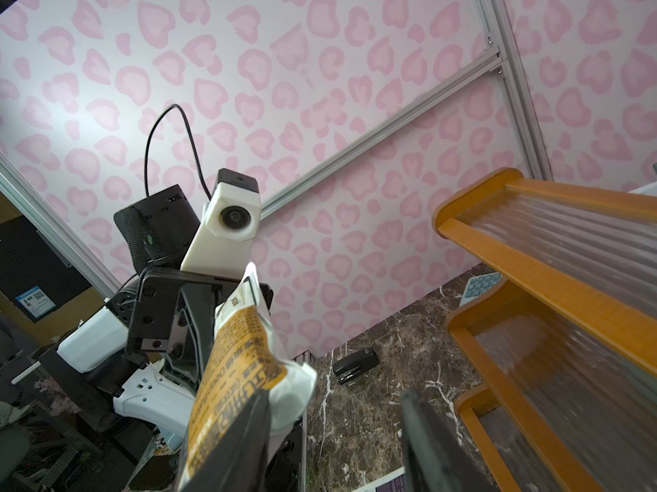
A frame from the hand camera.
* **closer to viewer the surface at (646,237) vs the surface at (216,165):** the surface at (646,237)
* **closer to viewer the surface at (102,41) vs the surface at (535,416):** the surface at (535,416)
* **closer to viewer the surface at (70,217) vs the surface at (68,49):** the surface at (68,49)
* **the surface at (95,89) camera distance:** 58.2 centimetres
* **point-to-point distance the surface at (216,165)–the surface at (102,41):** 29.5 centimetres
